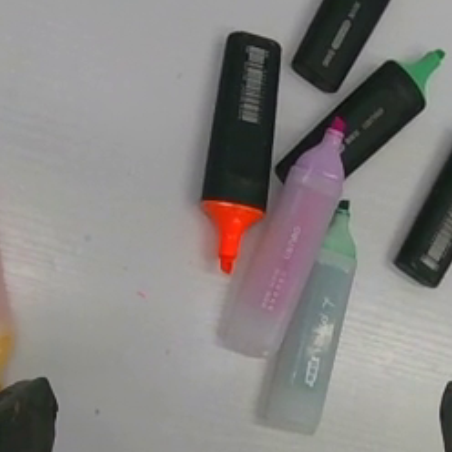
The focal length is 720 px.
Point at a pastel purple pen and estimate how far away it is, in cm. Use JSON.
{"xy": [267, 296], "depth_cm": 29.1}
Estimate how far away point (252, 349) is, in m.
0.300
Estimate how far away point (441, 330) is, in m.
0.336
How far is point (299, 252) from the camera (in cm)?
29.1
